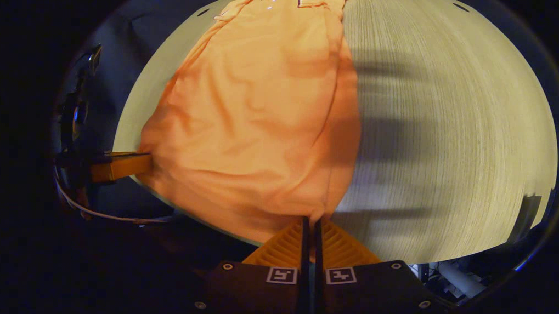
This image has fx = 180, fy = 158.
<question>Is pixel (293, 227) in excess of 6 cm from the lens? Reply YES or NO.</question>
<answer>YES</answer>
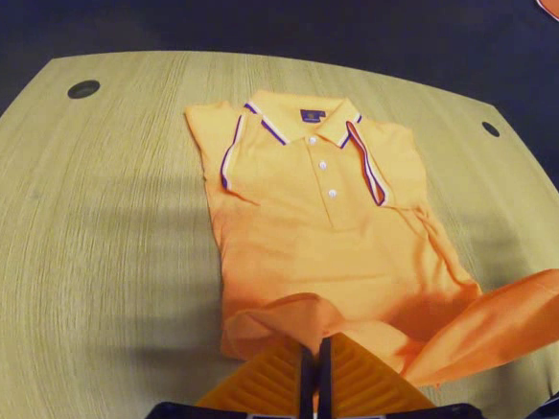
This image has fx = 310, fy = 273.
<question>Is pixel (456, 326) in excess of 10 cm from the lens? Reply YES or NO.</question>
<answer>YES</answer>
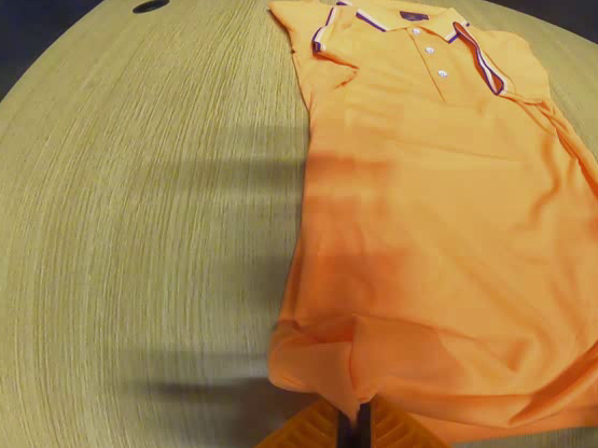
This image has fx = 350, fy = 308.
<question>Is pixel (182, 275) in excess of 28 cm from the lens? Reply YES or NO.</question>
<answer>NO</answer>
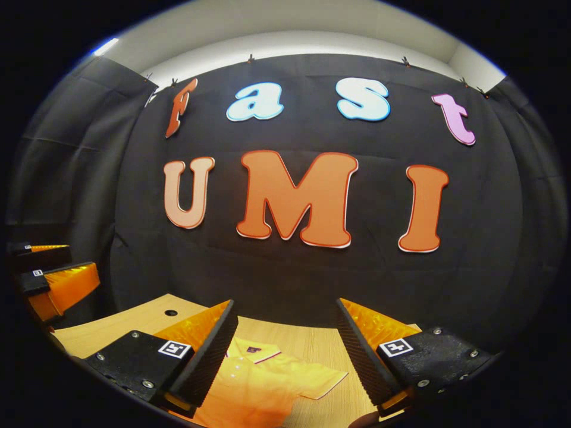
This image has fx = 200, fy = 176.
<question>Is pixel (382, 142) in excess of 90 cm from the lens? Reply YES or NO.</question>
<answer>NO</answer>
